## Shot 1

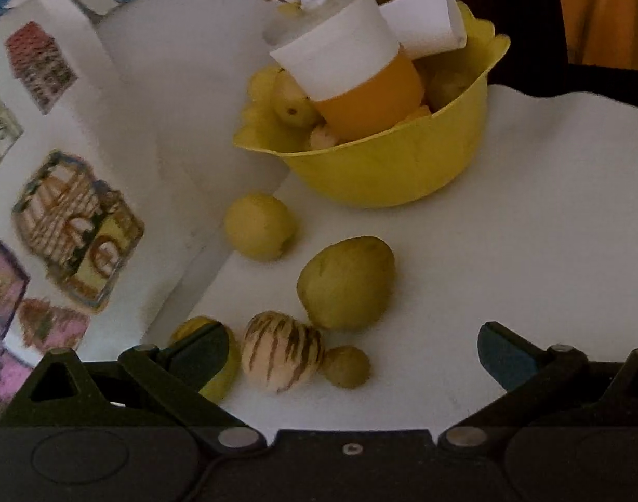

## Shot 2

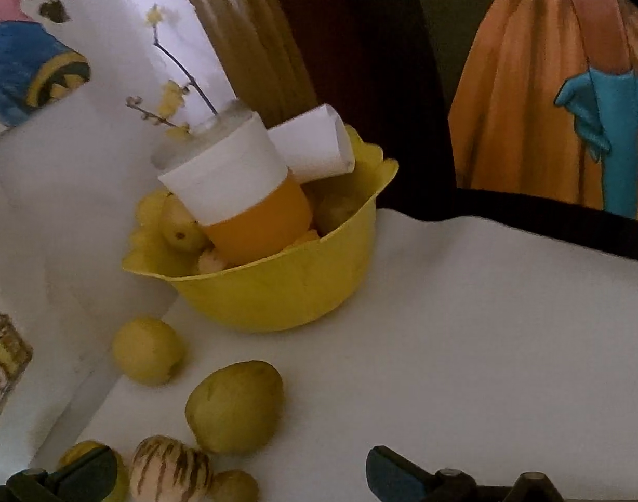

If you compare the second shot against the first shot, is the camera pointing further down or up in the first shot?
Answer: Down
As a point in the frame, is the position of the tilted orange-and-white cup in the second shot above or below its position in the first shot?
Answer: Below
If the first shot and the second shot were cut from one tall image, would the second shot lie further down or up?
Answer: Up
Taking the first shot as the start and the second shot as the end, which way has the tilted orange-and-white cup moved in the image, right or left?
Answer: Left
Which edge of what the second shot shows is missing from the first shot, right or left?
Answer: Right
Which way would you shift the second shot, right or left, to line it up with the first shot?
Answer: Right
